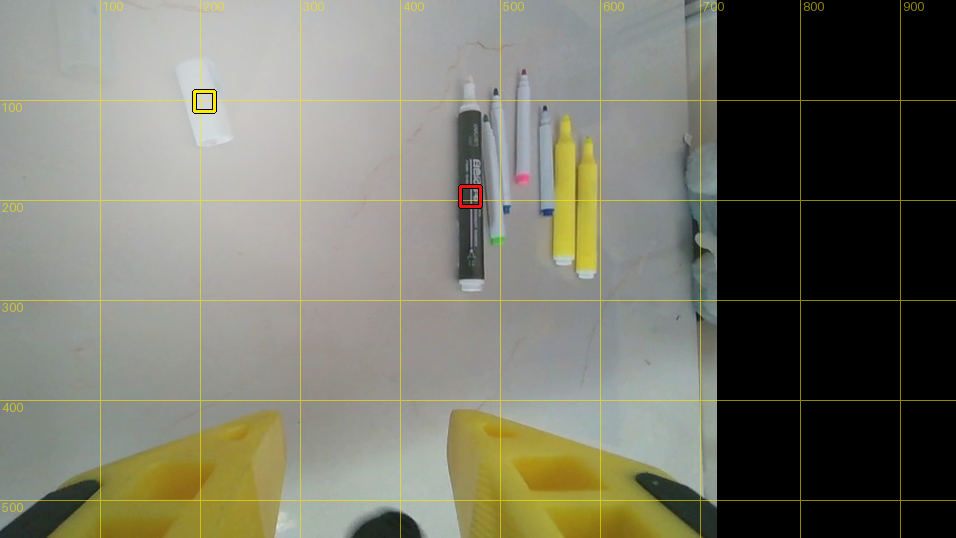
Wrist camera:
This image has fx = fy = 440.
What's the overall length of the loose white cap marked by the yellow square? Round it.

About 0.03m

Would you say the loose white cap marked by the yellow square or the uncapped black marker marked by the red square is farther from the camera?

The uncapped black marker

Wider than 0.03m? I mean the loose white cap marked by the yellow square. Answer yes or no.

No

